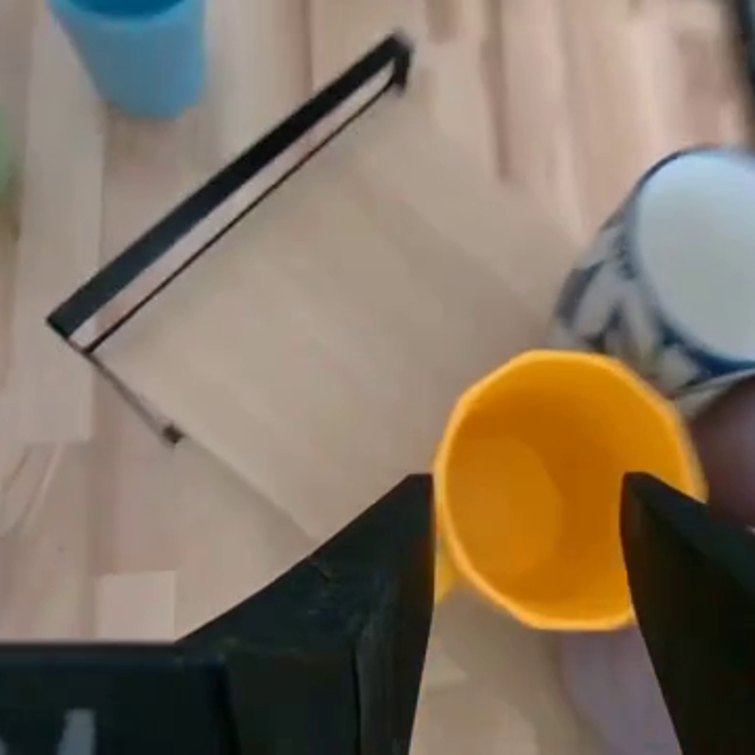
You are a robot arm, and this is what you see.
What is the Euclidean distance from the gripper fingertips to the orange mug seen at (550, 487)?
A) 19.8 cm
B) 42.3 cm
A

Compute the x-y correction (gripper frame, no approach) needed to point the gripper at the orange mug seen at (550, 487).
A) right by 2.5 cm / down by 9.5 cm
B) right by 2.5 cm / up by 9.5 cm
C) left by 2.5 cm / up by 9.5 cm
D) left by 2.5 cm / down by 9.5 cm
A

